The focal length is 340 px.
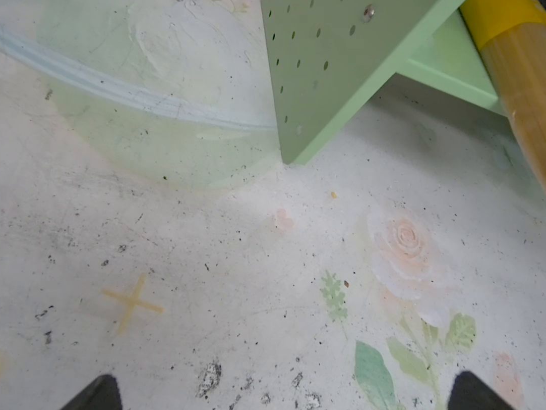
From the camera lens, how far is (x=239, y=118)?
0.929 feet

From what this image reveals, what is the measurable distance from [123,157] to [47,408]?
5.20 inches

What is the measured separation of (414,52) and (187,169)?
0.532 feet

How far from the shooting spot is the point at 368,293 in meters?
0.272

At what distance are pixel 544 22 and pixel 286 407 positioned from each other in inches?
11.82

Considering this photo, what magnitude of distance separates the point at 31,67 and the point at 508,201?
1.739 feet

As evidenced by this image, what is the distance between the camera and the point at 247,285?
229 mm

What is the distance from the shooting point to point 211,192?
9.61 inches

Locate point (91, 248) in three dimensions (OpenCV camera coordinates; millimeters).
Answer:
(-101, 23, 195)

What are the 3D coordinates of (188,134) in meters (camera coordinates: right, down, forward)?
(-0.062, -0.049, 0.254)

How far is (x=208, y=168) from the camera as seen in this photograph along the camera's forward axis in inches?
9.87

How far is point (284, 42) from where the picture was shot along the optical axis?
0.302m

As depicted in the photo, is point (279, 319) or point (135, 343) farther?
point (279, 319)

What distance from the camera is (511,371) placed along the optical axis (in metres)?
0.313

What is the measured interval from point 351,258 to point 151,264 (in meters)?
0.155

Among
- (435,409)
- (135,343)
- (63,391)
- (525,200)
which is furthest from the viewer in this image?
(525,200)

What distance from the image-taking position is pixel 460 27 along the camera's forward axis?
9.86 inches

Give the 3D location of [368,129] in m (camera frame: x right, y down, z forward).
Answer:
(0.103, -0.076, 0.361)

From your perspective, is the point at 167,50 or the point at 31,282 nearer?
the point at 31,282

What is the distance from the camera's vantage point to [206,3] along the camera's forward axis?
0.320 meters

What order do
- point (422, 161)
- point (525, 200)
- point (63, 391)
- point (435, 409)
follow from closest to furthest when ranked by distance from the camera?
point (63, 391) → point (435, 409) → point (422, 161) → point (525, 200)

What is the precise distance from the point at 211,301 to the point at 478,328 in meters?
0.261

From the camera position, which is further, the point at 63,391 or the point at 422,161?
the point at 422,161
